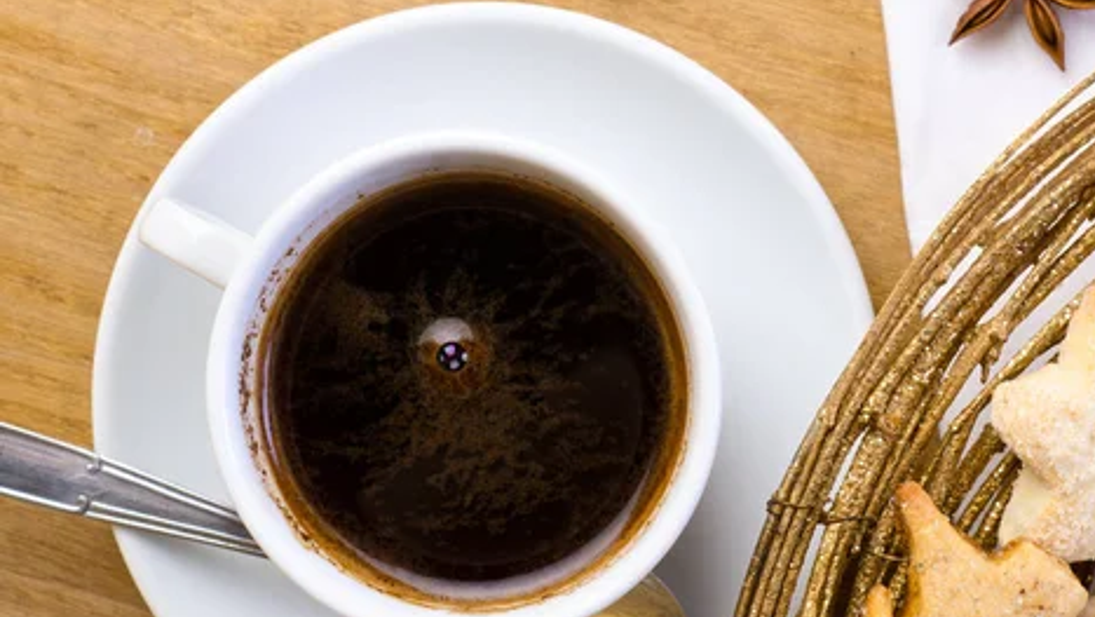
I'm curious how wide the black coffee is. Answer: 60 mm
